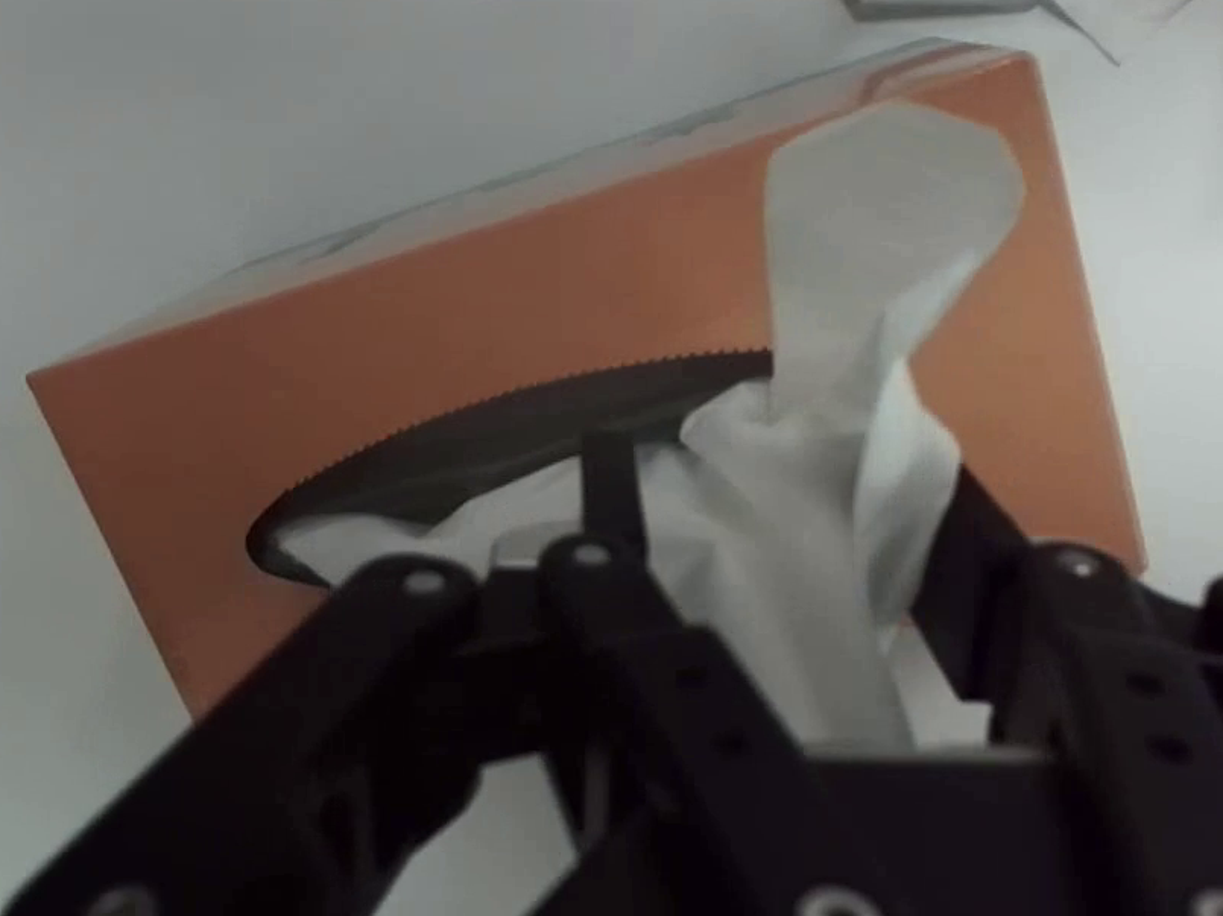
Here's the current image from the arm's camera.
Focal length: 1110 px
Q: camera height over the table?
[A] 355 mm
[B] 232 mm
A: [A] 355 mm
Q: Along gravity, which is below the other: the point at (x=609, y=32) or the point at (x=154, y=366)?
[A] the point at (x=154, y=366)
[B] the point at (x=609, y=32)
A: [B] the point at (x=609, y=32)
